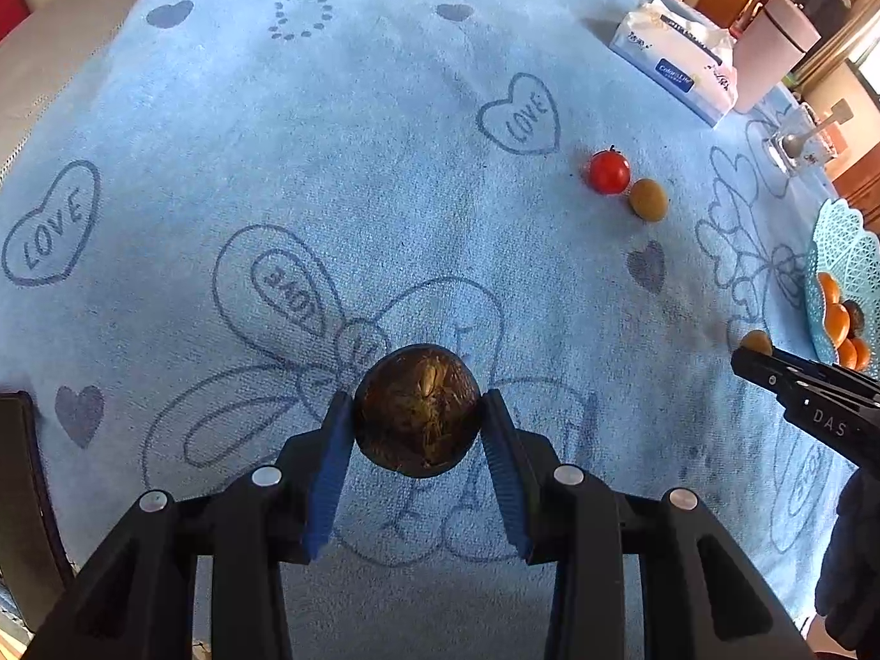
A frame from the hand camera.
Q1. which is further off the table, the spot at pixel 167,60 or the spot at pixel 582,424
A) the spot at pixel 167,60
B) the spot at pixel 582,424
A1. A) the spot at pixel 167,60

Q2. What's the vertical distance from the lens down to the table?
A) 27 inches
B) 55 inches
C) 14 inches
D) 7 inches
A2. D) 7 inches

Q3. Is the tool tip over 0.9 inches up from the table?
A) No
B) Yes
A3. B) Yes

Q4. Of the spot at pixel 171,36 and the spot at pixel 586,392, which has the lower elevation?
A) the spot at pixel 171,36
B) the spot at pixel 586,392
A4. B) the spot at pixel 586,392

